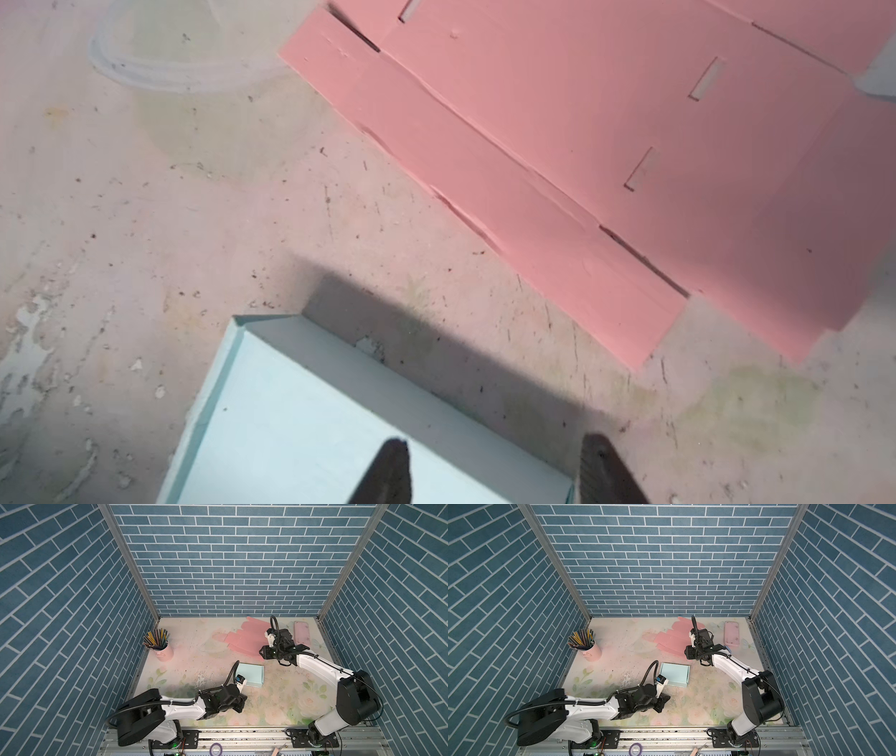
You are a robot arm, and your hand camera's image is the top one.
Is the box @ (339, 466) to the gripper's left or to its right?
Left.
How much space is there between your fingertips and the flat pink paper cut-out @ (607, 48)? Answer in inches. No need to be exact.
Something like 7 in.
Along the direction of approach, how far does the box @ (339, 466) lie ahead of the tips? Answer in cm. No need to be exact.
About 6 cm, forward only.
